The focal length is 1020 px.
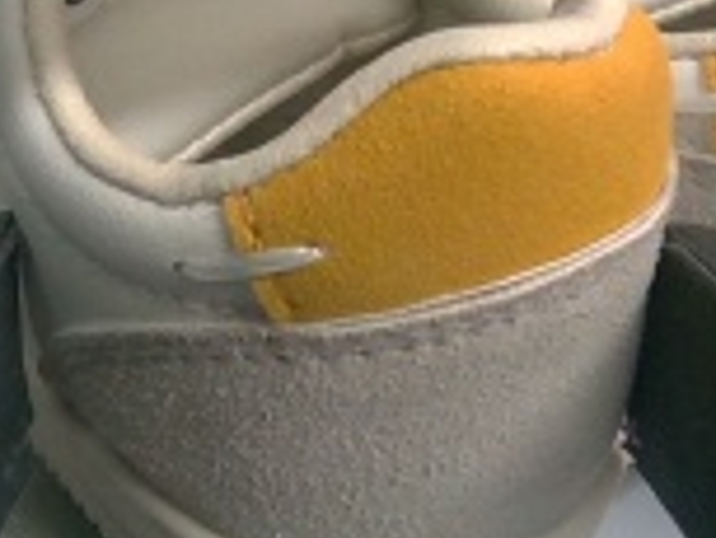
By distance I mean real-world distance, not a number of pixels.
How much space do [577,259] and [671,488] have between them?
1.07 inches

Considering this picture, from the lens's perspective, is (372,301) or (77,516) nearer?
(372,301)

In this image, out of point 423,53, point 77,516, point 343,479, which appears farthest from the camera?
point 77,516

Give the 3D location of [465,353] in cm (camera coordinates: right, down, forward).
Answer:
(0.9, 0.7, 8.6)

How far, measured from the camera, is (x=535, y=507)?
3.75 inches

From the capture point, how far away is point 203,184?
7.9cm

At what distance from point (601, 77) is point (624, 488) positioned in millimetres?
98

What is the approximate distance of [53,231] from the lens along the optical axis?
3.36 inches

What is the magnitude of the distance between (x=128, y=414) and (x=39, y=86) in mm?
29

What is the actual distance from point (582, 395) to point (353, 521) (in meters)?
0.029

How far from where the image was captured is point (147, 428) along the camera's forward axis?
0.296ft

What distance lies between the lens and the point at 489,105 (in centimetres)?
7.4

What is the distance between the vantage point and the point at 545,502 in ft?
0.309

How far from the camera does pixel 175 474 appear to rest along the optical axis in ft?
0.334

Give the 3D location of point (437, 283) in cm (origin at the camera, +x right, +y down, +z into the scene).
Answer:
(0.6, 0.1, 8.0)

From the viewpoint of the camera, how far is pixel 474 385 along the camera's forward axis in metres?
0.087

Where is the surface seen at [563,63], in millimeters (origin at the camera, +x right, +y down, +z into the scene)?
(15, -15, 76)

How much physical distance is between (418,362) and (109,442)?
0.030 meters

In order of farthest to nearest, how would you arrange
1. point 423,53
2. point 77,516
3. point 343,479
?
point 77,516 > point 343,479 > point 423,53

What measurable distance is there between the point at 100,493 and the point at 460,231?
0.045 m

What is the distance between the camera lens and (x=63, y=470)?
0.334 ft

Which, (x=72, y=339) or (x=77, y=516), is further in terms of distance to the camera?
(x=77, y=516)

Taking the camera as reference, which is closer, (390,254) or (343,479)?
(390,254)
